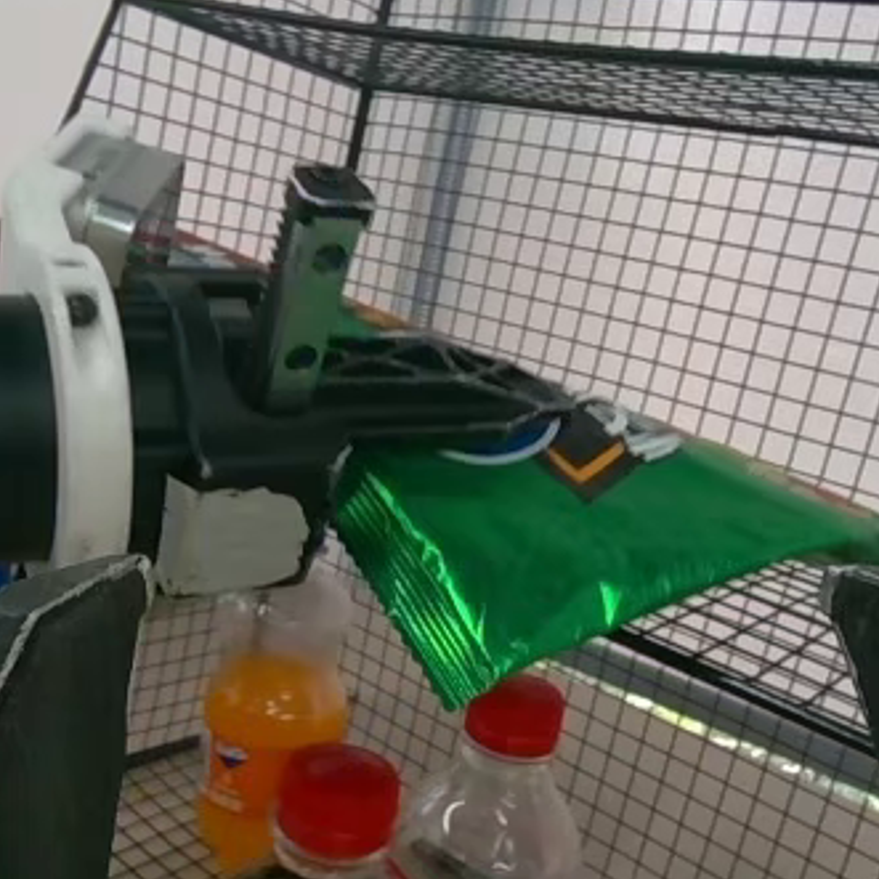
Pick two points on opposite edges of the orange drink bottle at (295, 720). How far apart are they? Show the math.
Physical size ≈ 5.6 cm
Edges: (202, 714), (350, 725)
Size in pixels = sqrt((350 - 202)^2 + (725 - 714)^2) = 148 px
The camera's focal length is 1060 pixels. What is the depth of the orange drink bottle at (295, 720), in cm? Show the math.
Depth = focal length * physical size / size in pixels = 1060 * 5.6 / 148 = 40.1 cm
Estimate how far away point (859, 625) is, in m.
0.101
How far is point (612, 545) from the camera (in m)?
0.189
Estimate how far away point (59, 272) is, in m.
0.173
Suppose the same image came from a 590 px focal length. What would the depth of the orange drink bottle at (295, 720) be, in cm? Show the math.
Depth = focal length * physical size / size in pixels = 590 * 5.6 / 148 = 22.3 cm
